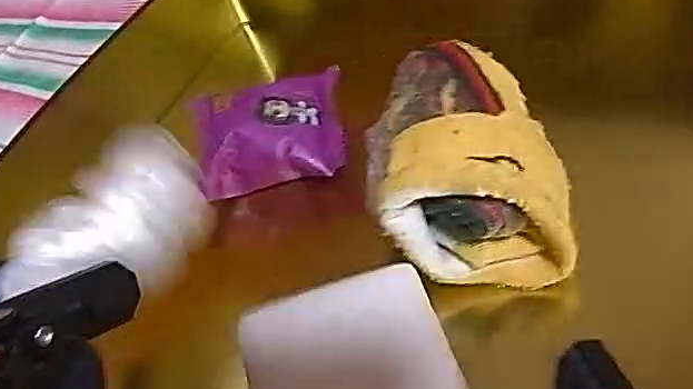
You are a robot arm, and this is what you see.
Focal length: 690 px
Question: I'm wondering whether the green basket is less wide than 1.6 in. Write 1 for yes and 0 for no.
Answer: No green basket in view, so I can't say.

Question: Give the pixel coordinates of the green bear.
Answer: I can't spot any green bear.

